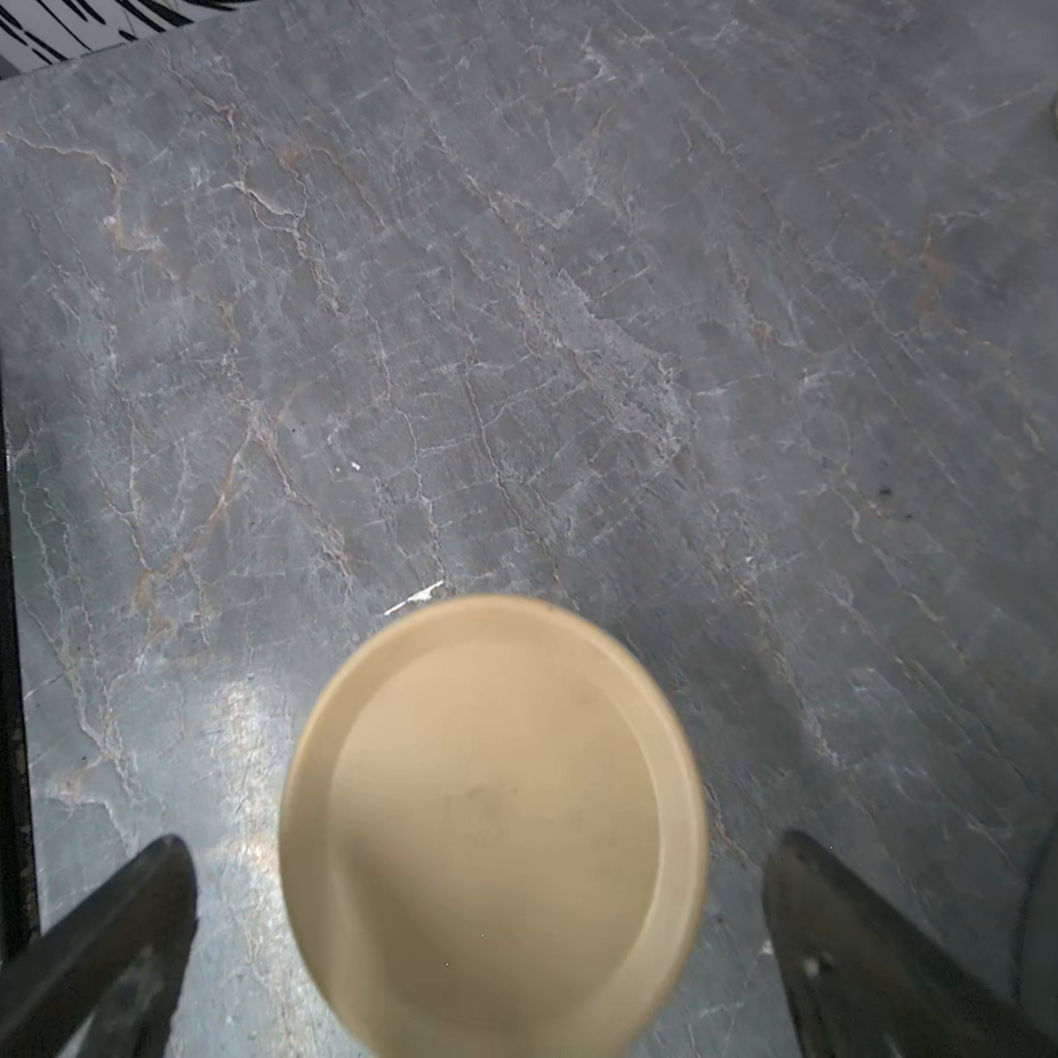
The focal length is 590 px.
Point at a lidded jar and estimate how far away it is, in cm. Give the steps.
Position in the image: (491, 823)
Endpoints: (279, 826), (707, 826)
Apparent span = 707 - 279 = 428 px
Physical span: about 8.0 cm
Depth = focal length * physical span / apparent span = 590 * 8.0 / 428 = 11.0 cm
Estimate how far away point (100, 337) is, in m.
0.277
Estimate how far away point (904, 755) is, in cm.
21.1
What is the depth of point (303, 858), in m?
0.111
